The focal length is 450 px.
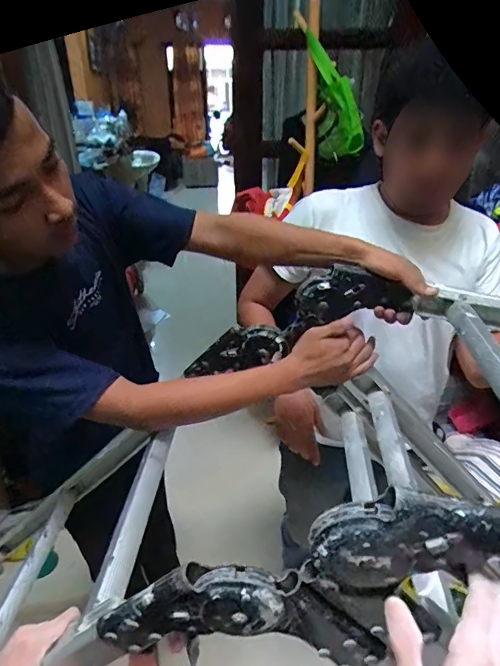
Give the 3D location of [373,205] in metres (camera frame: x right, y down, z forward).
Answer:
(0.238, -0.247, 0.861)

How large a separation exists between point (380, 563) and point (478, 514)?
0.251 feet

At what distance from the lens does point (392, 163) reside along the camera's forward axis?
30.16 inches

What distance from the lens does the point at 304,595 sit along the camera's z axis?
354mm

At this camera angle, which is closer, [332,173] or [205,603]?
[205,603]

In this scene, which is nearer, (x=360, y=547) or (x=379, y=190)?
(x=360, y=547)

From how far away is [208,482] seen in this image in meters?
1.298

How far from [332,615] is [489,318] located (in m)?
0.496

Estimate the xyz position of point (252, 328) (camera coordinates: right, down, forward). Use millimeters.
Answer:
(4, -6, 692)

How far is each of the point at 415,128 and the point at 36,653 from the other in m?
0.831

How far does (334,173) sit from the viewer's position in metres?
1.353

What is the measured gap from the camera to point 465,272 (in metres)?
0.832

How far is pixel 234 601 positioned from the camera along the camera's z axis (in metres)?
0.355

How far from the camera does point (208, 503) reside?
133.4 cm

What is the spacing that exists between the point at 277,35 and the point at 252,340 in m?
1.563

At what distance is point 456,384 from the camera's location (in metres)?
1.933

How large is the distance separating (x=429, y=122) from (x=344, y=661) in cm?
69.9

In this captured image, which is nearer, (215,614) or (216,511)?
(215,614)

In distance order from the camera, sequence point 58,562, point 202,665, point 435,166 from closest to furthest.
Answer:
point 435,166
point 202,665
point 58,562

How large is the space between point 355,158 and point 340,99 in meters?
0.224

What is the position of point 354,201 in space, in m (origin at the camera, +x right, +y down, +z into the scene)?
(0.201, -0.253, 0.857)

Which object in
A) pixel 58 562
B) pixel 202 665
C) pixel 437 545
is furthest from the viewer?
pixel 58 562

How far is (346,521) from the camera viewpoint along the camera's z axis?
0.313 m
